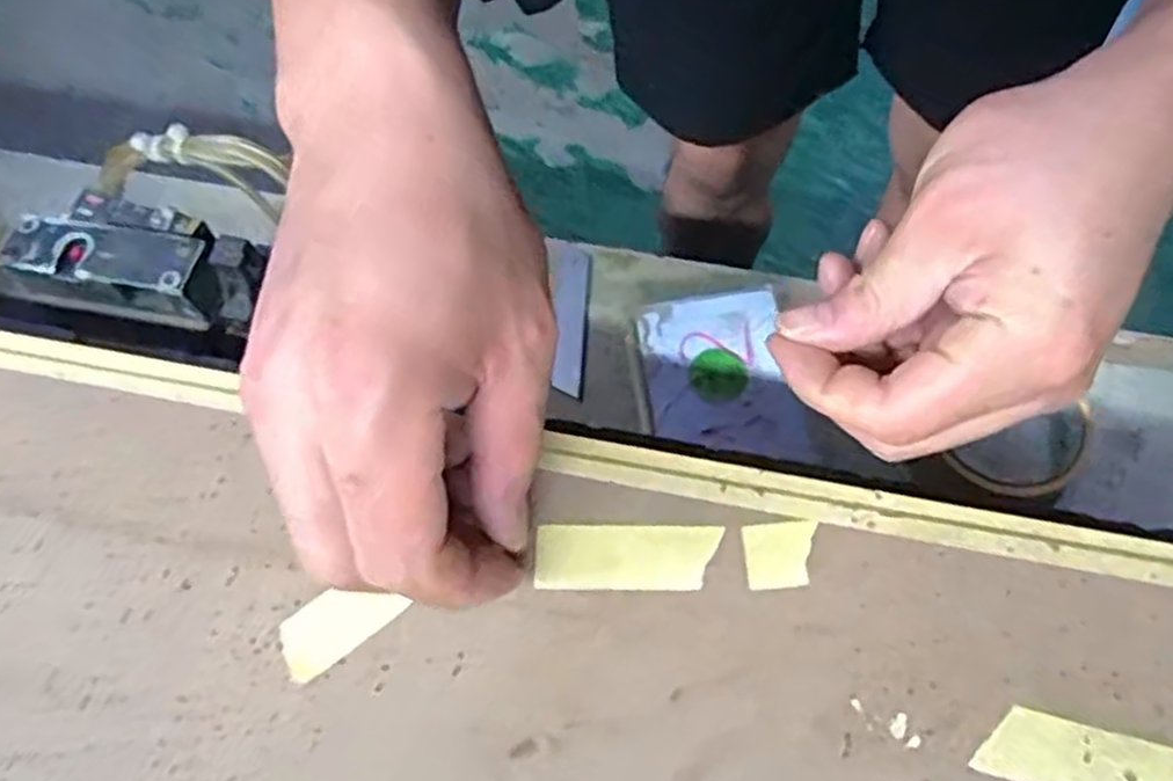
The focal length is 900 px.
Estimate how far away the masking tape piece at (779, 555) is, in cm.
28.2
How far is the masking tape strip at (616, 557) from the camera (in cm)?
28.2
